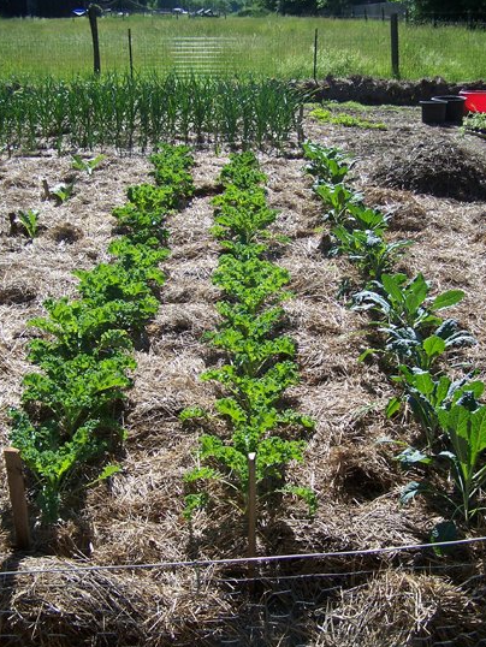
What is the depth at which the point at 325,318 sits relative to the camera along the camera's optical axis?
13.7 feet

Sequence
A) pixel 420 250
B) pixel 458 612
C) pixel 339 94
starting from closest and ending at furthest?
pixel 458 612 → pixel 420 250 → pixel 339 94

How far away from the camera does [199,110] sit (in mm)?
8496

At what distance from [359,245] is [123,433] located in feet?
6.97

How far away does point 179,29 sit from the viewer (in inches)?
658

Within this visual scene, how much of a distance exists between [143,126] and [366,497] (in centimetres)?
656

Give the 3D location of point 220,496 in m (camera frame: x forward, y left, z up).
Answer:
(2.77, 0.09, -0.66)

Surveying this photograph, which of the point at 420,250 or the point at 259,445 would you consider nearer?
the point at 259,445

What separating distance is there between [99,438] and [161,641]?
1061mm

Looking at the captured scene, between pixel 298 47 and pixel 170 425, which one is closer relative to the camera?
pixel 170 425

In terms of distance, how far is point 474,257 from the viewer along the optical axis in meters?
5.02

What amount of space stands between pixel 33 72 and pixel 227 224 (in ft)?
30.3

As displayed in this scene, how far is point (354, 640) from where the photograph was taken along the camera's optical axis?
2266 millimetres

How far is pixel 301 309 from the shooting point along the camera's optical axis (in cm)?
428

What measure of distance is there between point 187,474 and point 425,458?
2.94 ft

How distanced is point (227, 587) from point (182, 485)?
0.52m

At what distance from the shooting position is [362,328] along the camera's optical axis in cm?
406

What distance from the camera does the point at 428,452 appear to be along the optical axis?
115 inches

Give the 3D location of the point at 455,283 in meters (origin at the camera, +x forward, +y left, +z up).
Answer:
(4.60, -1.36, 0.26)

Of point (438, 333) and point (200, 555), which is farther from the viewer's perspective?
point (438, 333)

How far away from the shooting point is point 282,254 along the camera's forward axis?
5.22 metres

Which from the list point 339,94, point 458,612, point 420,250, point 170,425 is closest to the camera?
point 458,612

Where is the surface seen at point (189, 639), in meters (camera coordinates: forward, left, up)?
(2.29, 0.17, -1.00)
